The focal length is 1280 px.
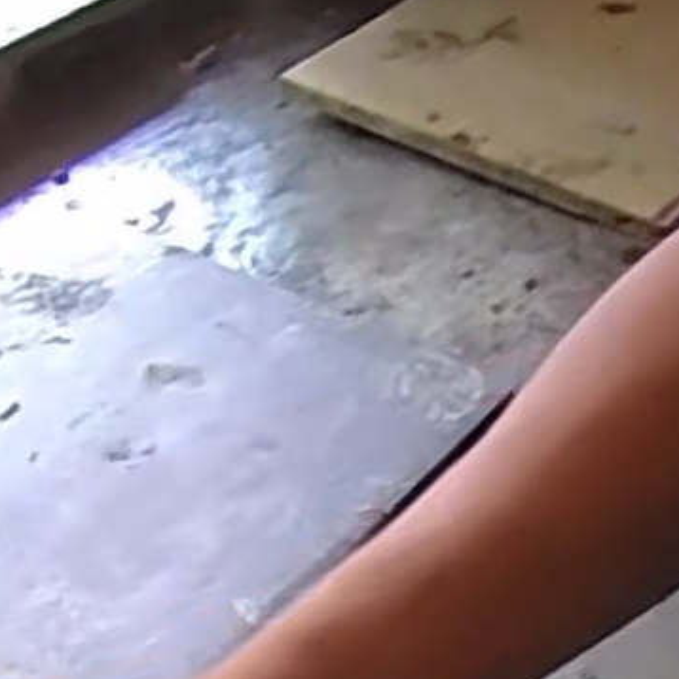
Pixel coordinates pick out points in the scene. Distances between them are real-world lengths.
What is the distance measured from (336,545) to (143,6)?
0.668 m

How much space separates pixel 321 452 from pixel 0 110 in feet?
1.683

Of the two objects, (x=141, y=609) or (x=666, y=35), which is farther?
(x=666, y=35)

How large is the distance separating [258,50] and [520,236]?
0.380 meters

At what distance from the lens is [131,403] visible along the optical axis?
0.784 m

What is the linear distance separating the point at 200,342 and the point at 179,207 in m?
0.206

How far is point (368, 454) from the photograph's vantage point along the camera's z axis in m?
0.730

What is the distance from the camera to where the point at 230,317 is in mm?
836

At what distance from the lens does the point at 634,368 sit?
1.160 ft

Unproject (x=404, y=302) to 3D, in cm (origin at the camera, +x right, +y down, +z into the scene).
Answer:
(4.4, -2.5, 87.0)

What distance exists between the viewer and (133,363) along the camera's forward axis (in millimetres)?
813

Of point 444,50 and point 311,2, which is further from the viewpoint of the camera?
point 311,2

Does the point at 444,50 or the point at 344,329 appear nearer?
the point at 344,329

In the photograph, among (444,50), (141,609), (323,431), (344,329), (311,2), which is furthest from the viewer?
(311,2)

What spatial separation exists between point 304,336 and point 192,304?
0.084 metres

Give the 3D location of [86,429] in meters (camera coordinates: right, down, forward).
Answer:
(-0.152, 0.054, 0.772)

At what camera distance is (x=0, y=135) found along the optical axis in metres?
1.074

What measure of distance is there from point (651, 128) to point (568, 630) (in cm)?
68.3

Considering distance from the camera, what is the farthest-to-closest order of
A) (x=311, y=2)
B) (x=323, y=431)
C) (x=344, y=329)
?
(x=311, y=2) → (x=344, y=329) → (x=323, y=431)

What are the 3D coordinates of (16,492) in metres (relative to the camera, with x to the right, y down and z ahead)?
(-0.184, 0.087, 0.731)

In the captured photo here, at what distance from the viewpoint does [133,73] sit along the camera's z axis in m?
1.162

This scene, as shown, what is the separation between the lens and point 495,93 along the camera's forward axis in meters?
1.030

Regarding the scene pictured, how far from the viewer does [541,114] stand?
3.283 ft
